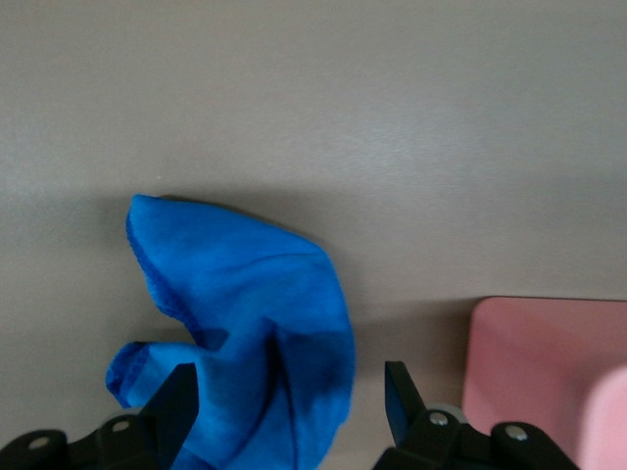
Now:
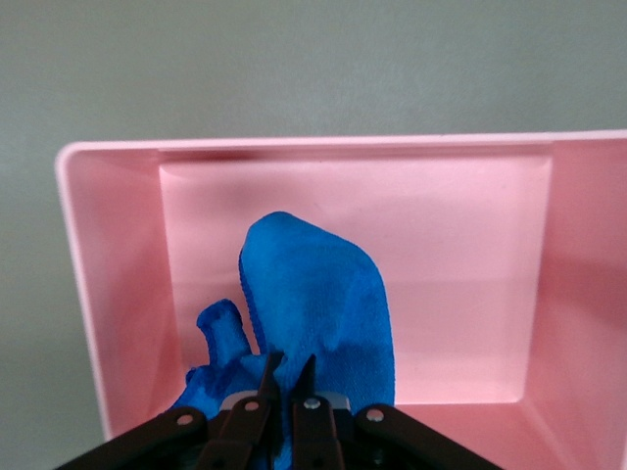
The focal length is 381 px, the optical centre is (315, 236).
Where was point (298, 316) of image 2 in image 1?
moved
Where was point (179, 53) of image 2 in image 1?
[537, 171]
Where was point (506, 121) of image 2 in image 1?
out of view
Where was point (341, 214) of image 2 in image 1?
out of view
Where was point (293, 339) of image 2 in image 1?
moved
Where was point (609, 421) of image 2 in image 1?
out of view
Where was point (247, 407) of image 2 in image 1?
on the gripper
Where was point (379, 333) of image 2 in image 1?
moved
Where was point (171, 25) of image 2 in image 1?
[534, 136]
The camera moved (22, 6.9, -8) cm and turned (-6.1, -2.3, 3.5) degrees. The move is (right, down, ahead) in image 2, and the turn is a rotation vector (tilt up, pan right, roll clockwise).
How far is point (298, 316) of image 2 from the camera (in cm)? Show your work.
In image 1: it moved, so can't triangulate
Depth ≈ 14.4 cm
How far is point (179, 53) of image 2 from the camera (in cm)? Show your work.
In image 1: (537, 171)
Lens distortion: small
With the camera's turn undone = (537, 171) rotated by (6.1, 2.3, -3.5) degrees = (558, 111)
Shift in x = 558 − 179 = 379 px
Pixels from centre = 558 − 315 = 243 px
Depth = (focal length × move right − pixels from centre × move ahead) / shift = (381 × 22 − 243 × (-8)) / 379 = (8382 − (-1944)) / 379 = 10326 / 379 = 27.2 cm
